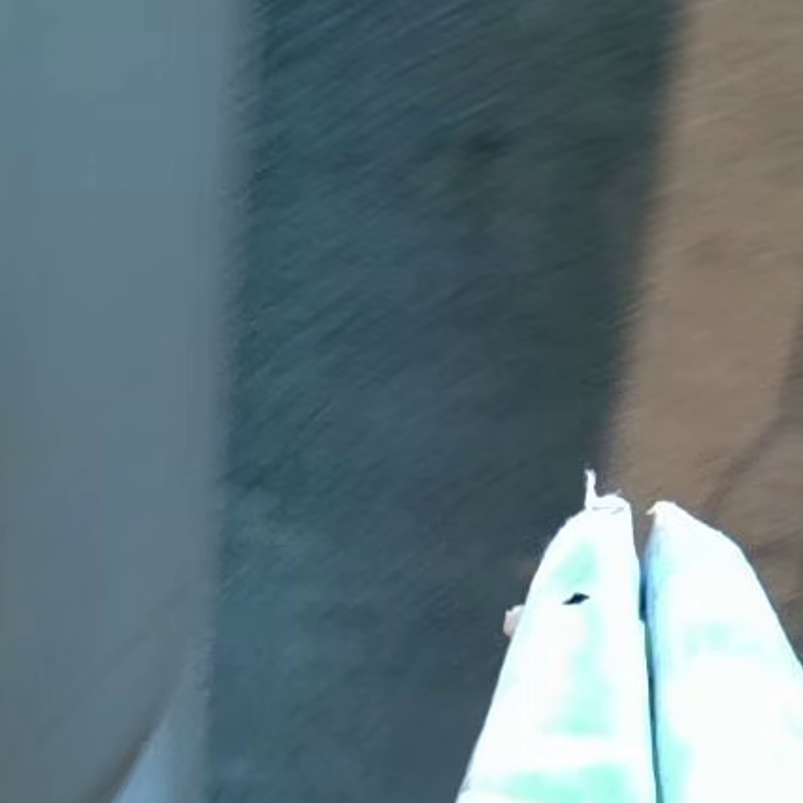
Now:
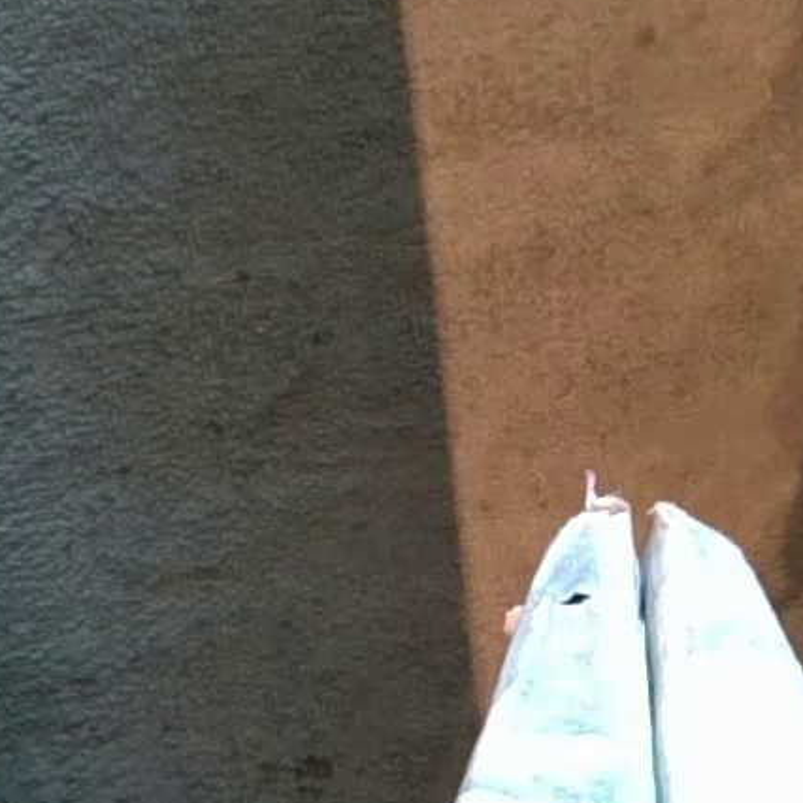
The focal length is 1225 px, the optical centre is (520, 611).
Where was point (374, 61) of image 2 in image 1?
out of view
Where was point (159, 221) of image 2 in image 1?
out of view
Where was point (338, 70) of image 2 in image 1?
out of view
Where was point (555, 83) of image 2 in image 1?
out of view
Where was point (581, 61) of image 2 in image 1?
out of view
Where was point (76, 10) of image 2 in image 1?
out of view
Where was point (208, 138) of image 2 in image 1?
out of view
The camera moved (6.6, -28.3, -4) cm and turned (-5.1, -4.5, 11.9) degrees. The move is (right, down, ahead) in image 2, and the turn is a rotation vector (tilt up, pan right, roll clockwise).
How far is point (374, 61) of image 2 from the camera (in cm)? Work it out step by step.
In image 1: out of view, so can't triangulate
Depth ~ 39.4 cm
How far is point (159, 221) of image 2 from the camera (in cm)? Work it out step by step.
In image 1: out of view, so can't triangulate
Depth ~ 41.5 cm
